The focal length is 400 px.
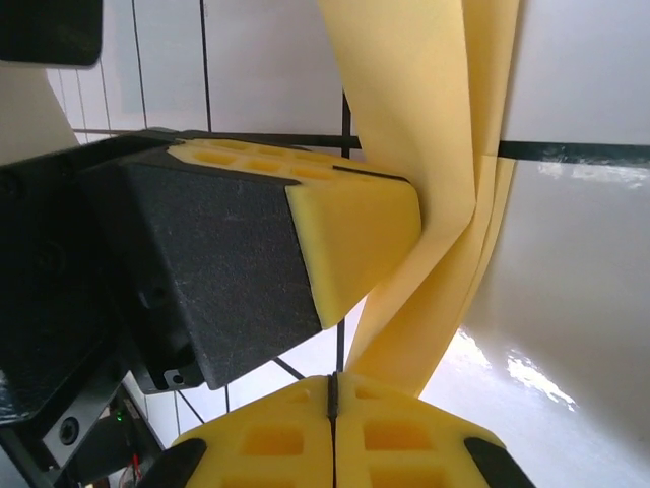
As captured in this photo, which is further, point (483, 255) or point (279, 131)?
point (279, 131)

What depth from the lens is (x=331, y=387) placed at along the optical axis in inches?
3.18

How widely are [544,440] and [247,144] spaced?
11.1cm

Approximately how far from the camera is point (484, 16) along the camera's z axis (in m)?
0.09

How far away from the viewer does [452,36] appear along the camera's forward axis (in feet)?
0.30

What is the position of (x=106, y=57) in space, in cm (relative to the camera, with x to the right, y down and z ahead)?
(-17.5, -15.3, 31.8)

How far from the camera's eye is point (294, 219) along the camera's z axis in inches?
3.34

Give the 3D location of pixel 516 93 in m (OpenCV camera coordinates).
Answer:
(0.042, -0.034, 0.087)

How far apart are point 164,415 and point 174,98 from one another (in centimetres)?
29.1

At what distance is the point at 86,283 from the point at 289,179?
0.05 m

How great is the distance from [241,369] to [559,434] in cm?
7.6

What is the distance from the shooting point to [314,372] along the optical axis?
166 millimetres

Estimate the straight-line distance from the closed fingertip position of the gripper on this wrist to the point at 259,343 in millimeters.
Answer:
21

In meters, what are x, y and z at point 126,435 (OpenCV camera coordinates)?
(-0.223, 0.210, 0.446)

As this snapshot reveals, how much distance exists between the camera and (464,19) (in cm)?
9.0

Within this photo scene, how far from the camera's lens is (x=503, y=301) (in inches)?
3.85

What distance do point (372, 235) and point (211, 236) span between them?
0.04 meters

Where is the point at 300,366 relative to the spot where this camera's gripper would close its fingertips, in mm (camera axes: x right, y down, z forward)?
(-13, 17, 80)

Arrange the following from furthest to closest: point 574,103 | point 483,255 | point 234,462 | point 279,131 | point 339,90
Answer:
point 279,131 > point 339,90 > point 483,255 > point 574,103 > point 234,462

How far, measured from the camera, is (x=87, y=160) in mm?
96

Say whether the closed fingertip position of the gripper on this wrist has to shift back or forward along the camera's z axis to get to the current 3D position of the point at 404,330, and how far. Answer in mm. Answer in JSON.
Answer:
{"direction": "forward", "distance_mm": 23}

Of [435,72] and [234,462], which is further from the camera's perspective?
[435,72]

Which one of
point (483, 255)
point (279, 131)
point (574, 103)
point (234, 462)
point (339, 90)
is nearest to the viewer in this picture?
point (234, 462)

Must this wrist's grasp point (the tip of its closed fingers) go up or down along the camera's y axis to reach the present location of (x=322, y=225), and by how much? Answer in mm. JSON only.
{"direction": "up", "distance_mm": 39}

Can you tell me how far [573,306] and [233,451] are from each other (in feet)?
0.24

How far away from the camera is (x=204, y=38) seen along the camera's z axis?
0.622 ft

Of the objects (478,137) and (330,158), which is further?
(330,158)
